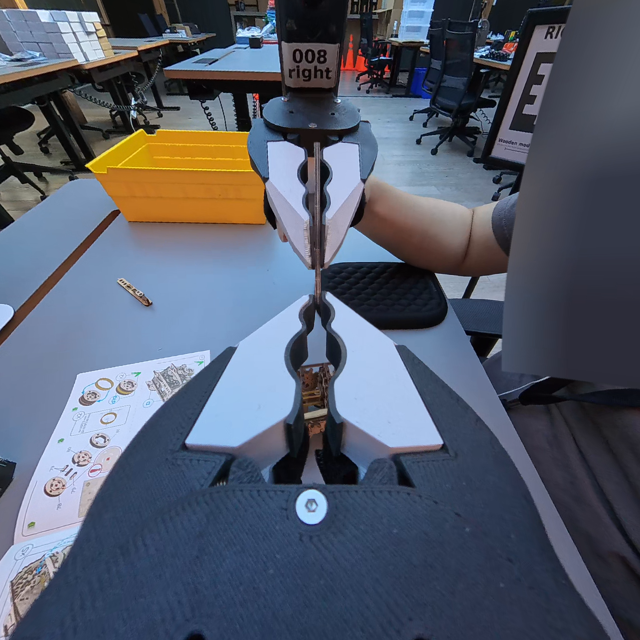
| farther from viewpoint the grey table near (207, 270) vs pixel (283, 343) | the grey table near (207, 270) |
| pixel (498, 48) distance from viewpoint | 298 cm |
| farthest of pixel (397, 70) and pixel (238, 364) | pixel (397, 70) |
| far object pixel (355, 403) vs pixel (444, 331) | pixel (444, 331) |
| pixel (512, 140) distance to camera | 74 cm |
